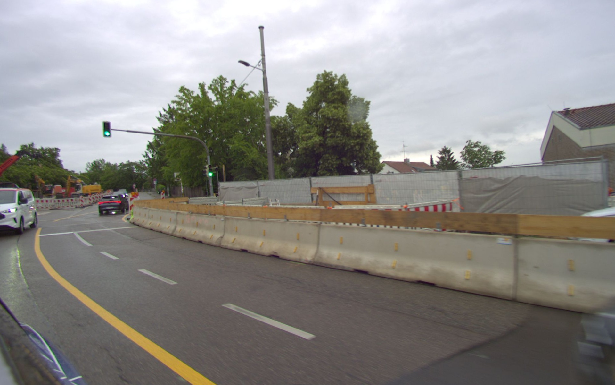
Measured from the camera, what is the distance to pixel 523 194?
8.93m

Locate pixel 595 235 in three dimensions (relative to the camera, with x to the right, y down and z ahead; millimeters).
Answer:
(3575, 530, 3902)

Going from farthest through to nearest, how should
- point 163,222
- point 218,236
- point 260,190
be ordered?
point 260,190 → point 163,222 → point 218,236

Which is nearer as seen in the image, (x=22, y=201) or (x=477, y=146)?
(x=22, y=201)

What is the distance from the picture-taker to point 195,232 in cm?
1018

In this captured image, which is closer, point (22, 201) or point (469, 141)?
point (22, 201)

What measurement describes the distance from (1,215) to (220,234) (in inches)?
435

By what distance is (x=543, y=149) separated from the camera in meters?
24.0

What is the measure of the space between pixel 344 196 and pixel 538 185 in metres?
7.06

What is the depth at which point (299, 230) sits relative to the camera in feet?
23.1

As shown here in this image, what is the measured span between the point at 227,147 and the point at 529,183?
24.4 meters

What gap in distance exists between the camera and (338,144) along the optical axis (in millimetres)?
17961

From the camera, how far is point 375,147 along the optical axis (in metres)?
17.5

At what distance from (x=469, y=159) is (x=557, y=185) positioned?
30.3 metres

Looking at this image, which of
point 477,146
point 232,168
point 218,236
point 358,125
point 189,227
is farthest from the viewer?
point 477,146

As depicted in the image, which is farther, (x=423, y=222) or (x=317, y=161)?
(x=317, y=161)

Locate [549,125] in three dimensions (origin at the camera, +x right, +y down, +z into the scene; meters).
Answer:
(16.52, -4.26, 21.39)

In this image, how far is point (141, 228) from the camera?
1329 cm

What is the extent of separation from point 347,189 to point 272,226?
6.67 m

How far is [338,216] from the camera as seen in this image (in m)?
6.43

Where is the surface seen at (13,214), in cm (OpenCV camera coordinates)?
(-1230, 97, 1361)

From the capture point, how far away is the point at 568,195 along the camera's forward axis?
821 centimetres

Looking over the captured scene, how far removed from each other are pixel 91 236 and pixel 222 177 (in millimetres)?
19622
